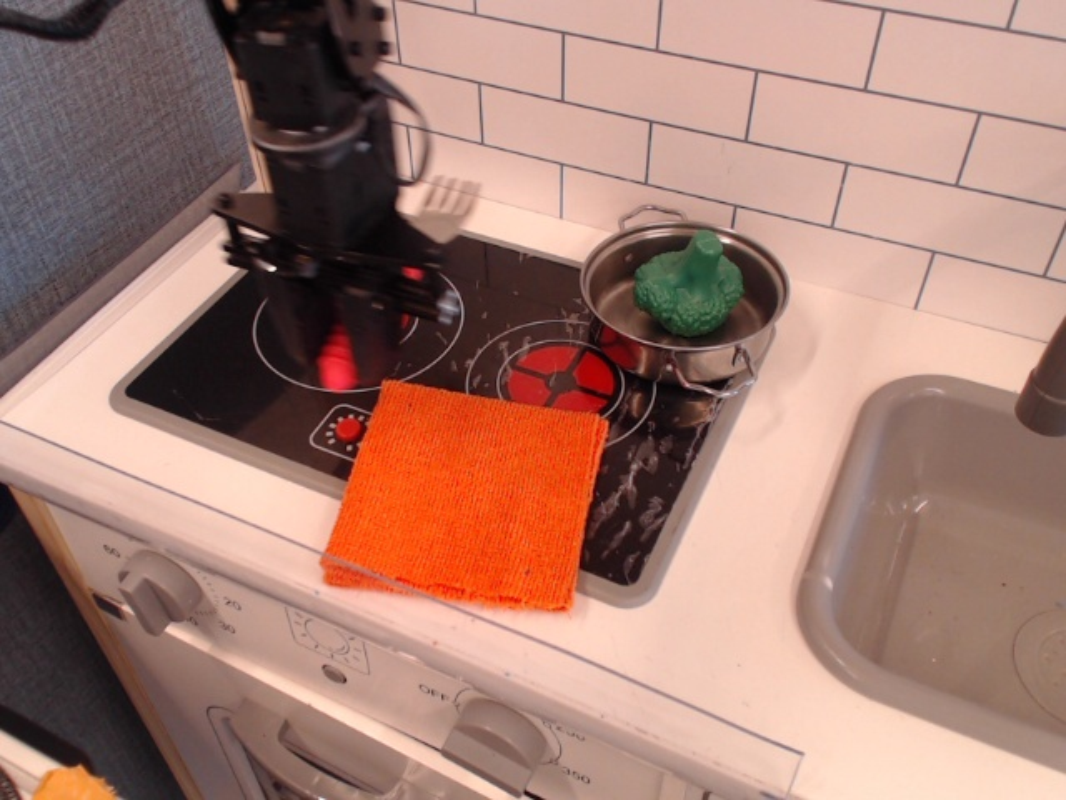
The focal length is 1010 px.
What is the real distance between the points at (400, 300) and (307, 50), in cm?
10.0
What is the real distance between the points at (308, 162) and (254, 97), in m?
0.027
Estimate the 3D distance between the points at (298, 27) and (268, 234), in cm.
8.5
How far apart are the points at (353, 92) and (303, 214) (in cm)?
4.9
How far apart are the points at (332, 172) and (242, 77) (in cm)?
4.3
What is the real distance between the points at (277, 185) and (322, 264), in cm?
4.2
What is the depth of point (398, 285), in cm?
38.4
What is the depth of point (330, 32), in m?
0.326
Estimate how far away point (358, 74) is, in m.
0.334
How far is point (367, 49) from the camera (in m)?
0.338
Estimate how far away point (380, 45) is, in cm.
35.1
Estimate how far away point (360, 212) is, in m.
0.374
